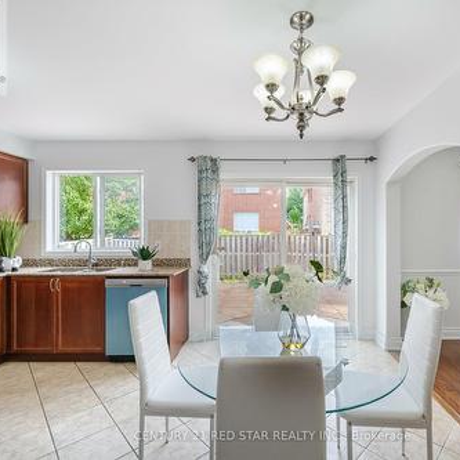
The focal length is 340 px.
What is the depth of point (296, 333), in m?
1.98
